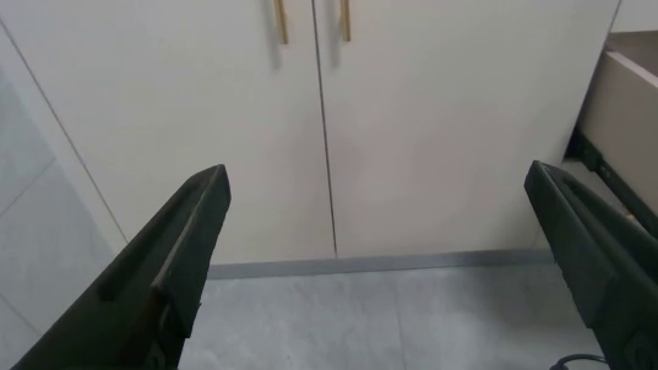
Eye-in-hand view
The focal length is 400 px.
Question: Which has the larger depth value, the point at x=567, y=50 or the point at x=436, y=357?
Answer: the point at x=436, y=357

Question: Which has the larger depth value, the point at x=218, y=287 or the point at x=398, y=365?
Answer: the point at x=218, y=287

Question: Which has the larger depth value, the point at x=94, y=261 or the point at x=494, y=63?
Answer: the point at x=94, y=261

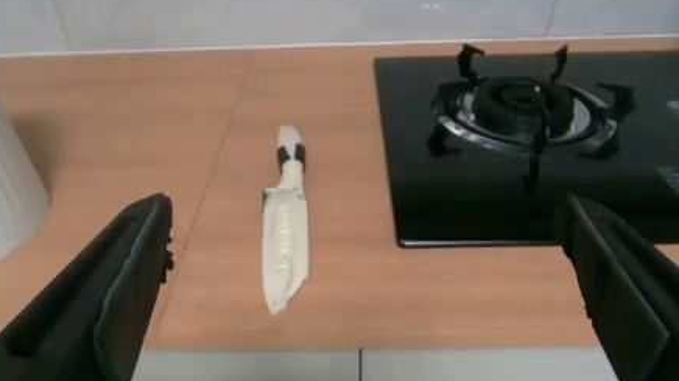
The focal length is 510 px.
Question: Which has the larger depth value, the point at x=637, y=84 or the point at x=561, y=142?
Answer: the point at x=637, y=84

Question: Which has the larger depth value, the point at x=285, y=111 or the point at x=354, y=290?
Answer: the point at x=285, y=111

Question: Which has the larger depth value, the point at x=464, y=291 or the point at x=410, y=193?
Answer: the point at x=410, y=193

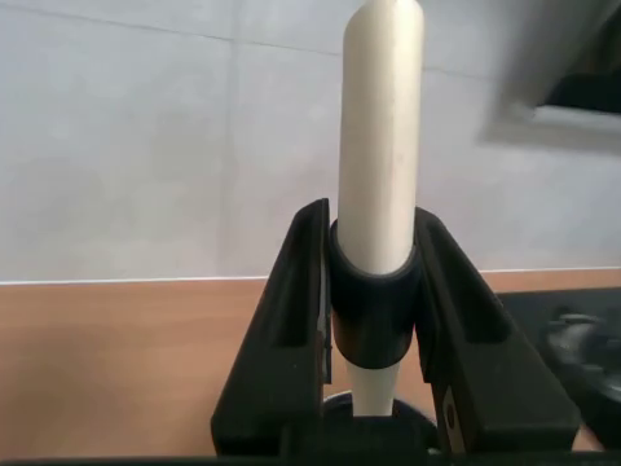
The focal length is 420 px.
Question: Which has the larger depth value, the point at x=172, y=273 or the point at x=110, y=40?
Answer: the point at x=172, y=273

Question: Which has the larger depth value, the point at x=9, y=143 or the point at x=161, y=448?
Answer: the point at x=9, y=143

Question: Which has the larger depth value, the point at x=131, y=423 or the point at x=214, y=211?
Answer: the point at x=214, y=211

